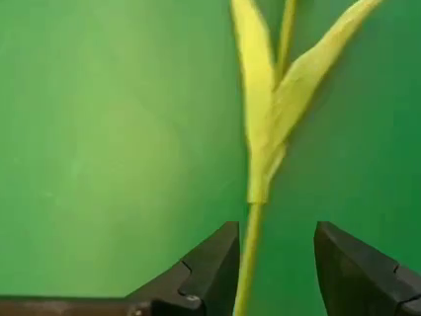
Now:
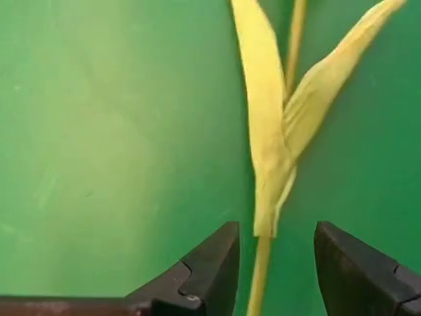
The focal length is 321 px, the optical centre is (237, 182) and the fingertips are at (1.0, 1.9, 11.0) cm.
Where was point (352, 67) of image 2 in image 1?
[335, 58]
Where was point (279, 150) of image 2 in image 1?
[270, 129]
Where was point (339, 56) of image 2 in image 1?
[323, 48]
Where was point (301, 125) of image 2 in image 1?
[289, 109]
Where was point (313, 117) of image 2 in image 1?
[299, 101]
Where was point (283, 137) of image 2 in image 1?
[273, 118]
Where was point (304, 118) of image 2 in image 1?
[292, 102]
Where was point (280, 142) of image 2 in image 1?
[270, 122]
